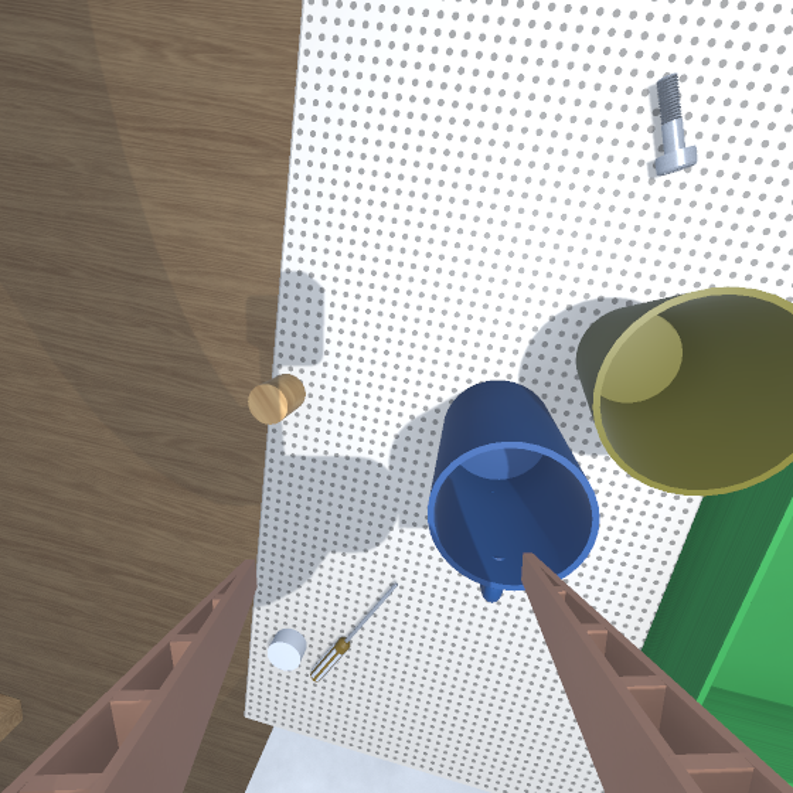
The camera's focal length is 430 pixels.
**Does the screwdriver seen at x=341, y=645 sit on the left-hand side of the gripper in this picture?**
yes

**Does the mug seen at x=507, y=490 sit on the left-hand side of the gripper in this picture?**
no

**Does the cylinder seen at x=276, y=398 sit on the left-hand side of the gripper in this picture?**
yes

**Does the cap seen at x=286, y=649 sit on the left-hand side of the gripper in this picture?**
yes

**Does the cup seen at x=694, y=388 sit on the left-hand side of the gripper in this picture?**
no

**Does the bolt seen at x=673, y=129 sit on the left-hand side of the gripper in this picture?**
no

